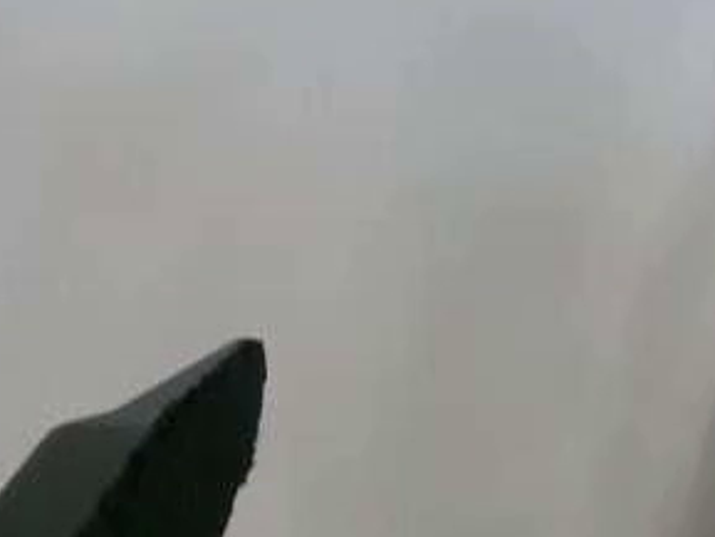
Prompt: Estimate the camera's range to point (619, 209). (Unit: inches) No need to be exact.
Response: 17 in from the camera.

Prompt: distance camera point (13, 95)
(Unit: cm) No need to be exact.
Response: The camera is 49 cm from point (13, 95).

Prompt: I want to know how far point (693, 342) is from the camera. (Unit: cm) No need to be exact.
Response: Point (693, 342) sits about 45 cm away.

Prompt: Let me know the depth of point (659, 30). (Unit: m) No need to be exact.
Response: Around 0.41 m.

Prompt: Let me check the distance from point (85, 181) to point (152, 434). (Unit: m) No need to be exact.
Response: Best guess: 0.42 m.

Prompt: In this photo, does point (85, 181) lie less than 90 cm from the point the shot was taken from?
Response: Yep.

